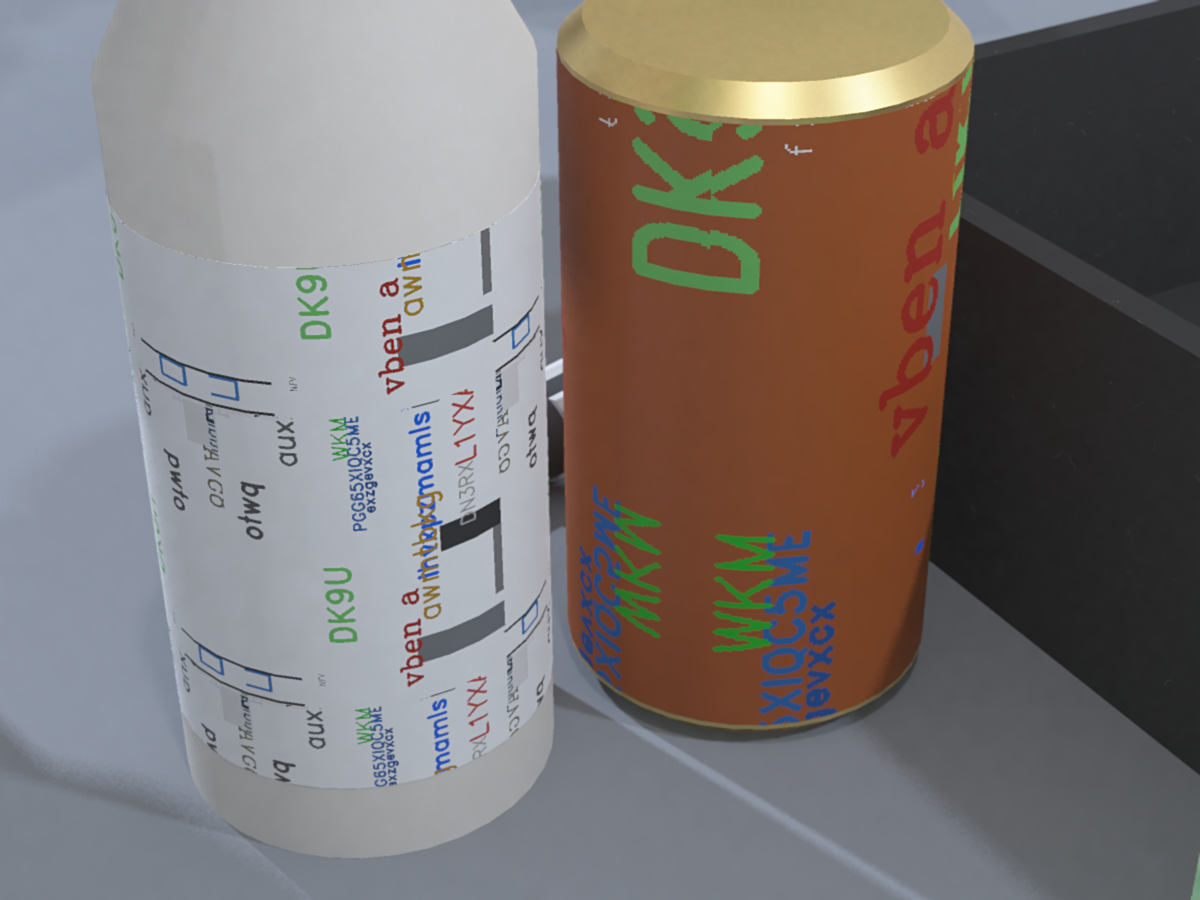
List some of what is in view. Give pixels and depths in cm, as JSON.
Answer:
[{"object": "can", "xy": [755, 344], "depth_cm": 32.9}]

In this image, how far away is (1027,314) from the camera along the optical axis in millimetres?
371

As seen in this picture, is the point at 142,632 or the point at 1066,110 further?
the point at 1066,110

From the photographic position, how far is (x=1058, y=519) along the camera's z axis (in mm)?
379

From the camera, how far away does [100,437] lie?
462 millimetres

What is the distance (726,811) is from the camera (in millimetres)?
358

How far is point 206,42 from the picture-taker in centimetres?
28.3

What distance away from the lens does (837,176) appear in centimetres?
31.6

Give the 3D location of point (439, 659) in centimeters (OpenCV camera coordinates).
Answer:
(-2.5, 3.3, 33.2)

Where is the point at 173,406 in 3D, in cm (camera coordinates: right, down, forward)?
(-6.3, -0.6, 31.3)

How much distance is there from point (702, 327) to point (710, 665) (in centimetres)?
6.5

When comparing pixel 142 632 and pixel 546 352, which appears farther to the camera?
pixel 546 352

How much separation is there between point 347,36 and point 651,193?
0.195 feet

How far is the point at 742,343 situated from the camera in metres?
0.329

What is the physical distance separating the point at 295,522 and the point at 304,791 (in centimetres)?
5.3

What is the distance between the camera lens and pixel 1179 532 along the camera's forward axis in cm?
35.2

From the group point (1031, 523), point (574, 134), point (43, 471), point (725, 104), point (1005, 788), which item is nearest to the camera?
point (725, 104)

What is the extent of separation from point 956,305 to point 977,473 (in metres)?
0.032
